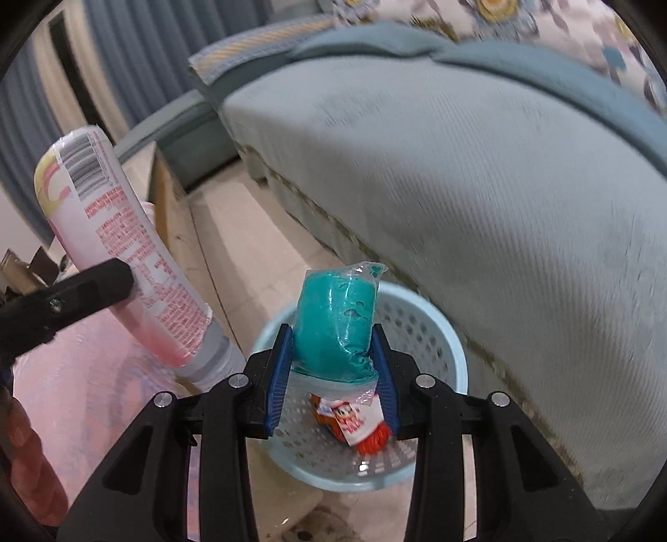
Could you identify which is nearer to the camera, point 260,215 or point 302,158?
point 302,158

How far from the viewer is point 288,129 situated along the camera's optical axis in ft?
1.379

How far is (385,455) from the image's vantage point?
29.9 cm

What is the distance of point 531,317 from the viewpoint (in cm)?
19.2

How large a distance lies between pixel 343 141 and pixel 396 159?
0.305 feet

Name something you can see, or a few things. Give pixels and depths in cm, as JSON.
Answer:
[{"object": "blue-grey sofa", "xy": [459, 167], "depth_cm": 21.9}, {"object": "pale blue perforated basket", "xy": [442, 334], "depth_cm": 28.8}, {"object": "tiled floor", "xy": [250, 234], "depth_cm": 86.7}]

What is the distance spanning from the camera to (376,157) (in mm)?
281

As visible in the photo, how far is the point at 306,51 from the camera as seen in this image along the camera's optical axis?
0.707 meters

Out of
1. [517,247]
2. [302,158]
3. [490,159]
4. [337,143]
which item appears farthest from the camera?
[302,158]

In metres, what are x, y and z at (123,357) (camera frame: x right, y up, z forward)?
(-0.205, -0.085, 0.178)

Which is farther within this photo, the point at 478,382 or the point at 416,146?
the point at 478,382

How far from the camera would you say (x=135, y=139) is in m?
0.913

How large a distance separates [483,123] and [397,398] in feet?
1.070

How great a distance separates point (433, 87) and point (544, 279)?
350 millimetres

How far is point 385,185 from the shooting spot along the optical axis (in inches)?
11.31

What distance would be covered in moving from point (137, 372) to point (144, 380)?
13mm

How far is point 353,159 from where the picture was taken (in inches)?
12.18

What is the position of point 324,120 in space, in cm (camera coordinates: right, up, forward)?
(-1.4, 23.5, 35.4)
